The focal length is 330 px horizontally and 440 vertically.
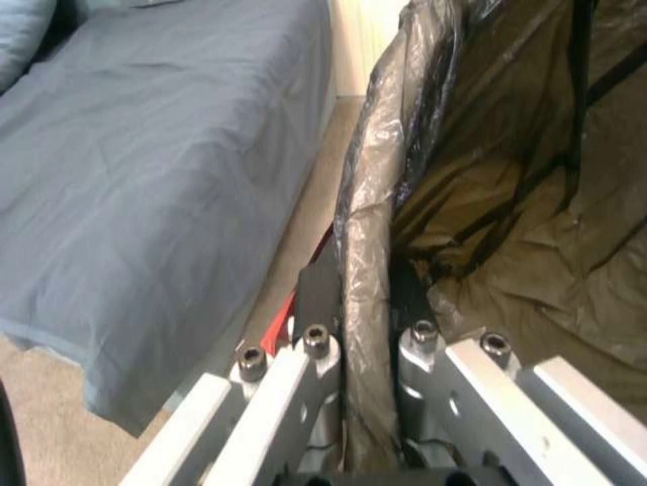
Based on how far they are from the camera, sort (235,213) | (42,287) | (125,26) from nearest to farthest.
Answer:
1. (42,287)
2. (235,213)
3. (125,26)

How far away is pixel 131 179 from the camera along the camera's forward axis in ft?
1.487

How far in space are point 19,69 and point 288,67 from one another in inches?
27.30

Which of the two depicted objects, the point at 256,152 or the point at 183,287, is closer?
the point at 183,287

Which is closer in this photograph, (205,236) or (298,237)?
(205,236)

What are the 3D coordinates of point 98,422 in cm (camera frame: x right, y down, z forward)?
(-41.9, 24.2, 62.0)

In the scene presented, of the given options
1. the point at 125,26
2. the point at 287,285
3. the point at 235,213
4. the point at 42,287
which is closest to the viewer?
the point at 42,287

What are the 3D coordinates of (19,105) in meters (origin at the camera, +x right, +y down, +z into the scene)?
(-0.632, -0.226, 0.691)

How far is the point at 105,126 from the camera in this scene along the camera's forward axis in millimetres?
560

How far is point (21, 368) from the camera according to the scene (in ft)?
2.403

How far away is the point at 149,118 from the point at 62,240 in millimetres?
204

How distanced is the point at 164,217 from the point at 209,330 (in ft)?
0.444

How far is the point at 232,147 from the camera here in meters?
0.492

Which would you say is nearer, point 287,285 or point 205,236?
point 205,236

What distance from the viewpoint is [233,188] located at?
1.601ft

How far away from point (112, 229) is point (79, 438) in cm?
39.7

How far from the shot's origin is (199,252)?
43.6cm

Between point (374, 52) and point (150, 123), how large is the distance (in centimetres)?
62.6

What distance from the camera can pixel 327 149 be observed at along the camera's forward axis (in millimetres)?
903

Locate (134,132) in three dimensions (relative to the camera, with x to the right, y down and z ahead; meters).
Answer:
(-0.298, -0.139, 0.526)

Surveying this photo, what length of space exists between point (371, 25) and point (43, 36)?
85.5 cm

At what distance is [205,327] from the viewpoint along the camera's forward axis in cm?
45.9

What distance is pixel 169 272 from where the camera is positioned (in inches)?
15.76
